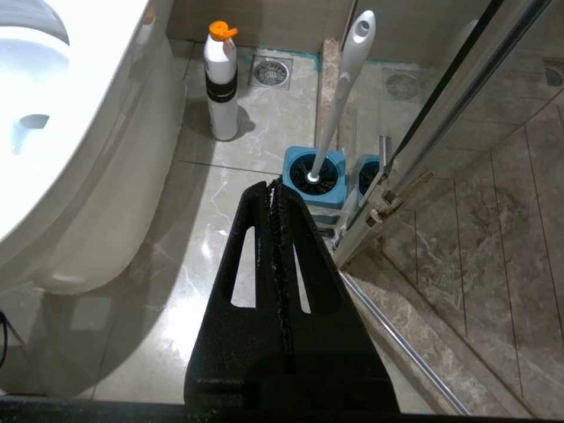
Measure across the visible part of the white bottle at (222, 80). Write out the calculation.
True span: about 5.5 cm
Edge pixels: (206, 80), (237, 80)
Span in pixels = 237 - 206 = 31 px
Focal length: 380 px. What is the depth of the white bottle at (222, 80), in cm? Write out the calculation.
Distance = focal length * true span / span in pixels = 380 * 5.5 / 31 = 67.4 cm
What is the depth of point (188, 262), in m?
0.725
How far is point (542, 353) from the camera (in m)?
0.642
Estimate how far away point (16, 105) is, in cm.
58.7
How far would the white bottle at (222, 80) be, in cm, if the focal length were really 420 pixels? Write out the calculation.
Distance = focal length * true span / span in pixels = 420 * 5.5 / 31 = 74.5 cm
